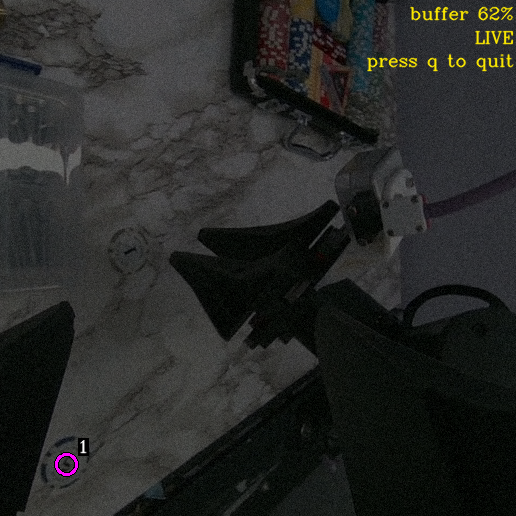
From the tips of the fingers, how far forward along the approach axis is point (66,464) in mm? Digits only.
9

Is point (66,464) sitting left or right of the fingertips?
left

